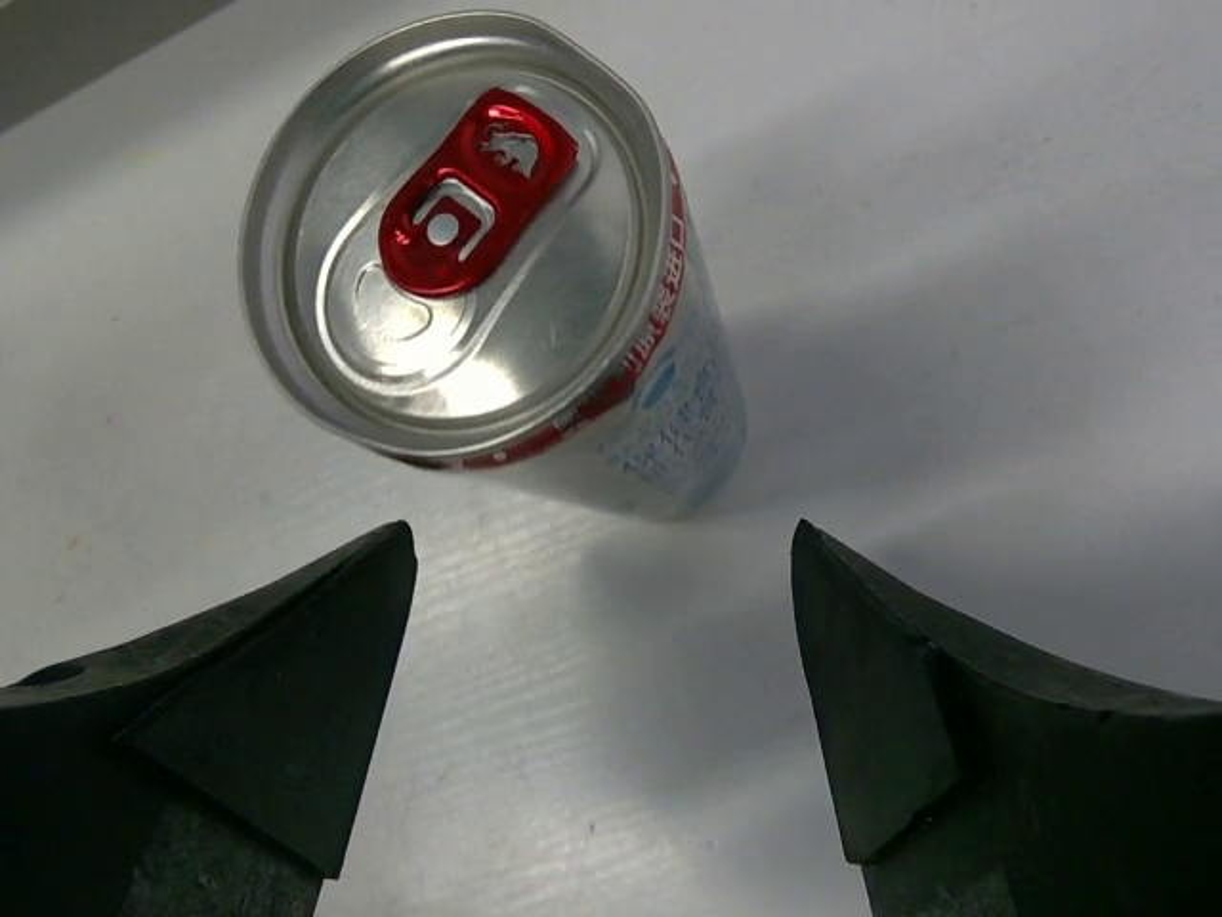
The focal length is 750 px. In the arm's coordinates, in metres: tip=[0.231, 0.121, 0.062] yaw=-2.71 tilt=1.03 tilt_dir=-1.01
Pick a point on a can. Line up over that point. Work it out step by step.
Can: pixel (478, 291)
Going straight down, the gripper lands at: (658, 552)
Offset right in the picture ≈ 0.007 m (as if seen from straight overhead; perspective puts the point's pixel left of the landing spot)
Offset up in the picture ≈ 0.027 m
Picture right, in the arm's axes = (cos(yaw), sin(yaw)) = (cos(-2.71), sin(-2.71)) = (-0.908, -0.418)
Picture up, in the arm's axes = (-sin(yaw), cos(yaw)) = (0.418, -0.908)
Move = offset right × picture right + offset up × picture up = 0.007 × (-0.908, -0.418) + 0.027 × (0.418, -0.908) = (0.005, -0.027) m
Target = tip + move = (0.231, 0.121) + (0.005, -0.027) = (0.236, 0.094) m
Length of the move = √(0.005² + (-0.027)²) = 0.027 m
Lined up before moving (within 0.02 m)? 0.027 ≥ 0.02, so no
